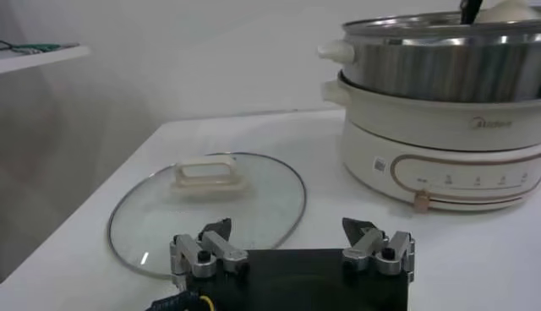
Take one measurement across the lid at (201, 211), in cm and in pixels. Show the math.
Physical size: about 27.9 cm
Opposite edges: (108, 238), (302, 184)
Size in pixels = sqrt((302 - 108)^2 + (238 - 184)^2) = 201 px
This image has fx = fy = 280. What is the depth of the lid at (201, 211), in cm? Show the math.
Distance from the camera = focal length * physical size / size in pixels = 280 * 27.9 / 201 = 38.9 cm
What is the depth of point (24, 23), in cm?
65.4
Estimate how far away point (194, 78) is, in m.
0.709
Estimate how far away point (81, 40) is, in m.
0.671
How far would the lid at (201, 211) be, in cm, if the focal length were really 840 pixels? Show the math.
Distance from the camera = focal length * physical size / size in pixels = 840 * 27.9 / 201 = 116.6 cm
